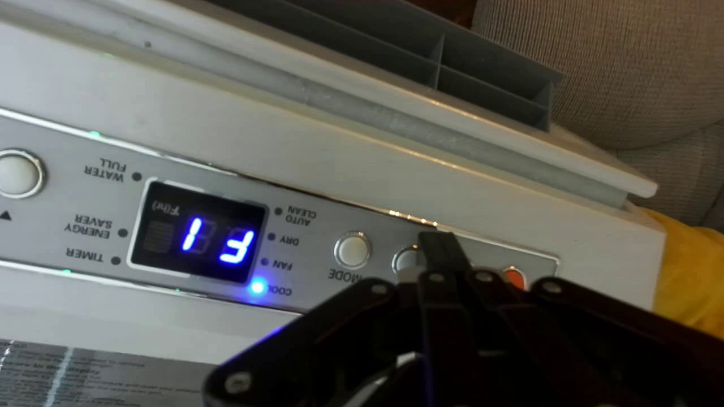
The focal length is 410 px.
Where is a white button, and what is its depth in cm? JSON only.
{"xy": [21, 170], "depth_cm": 13.1}
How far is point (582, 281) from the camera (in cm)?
20.6
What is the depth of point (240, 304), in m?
0.16
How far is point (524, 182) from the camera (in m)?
0.19
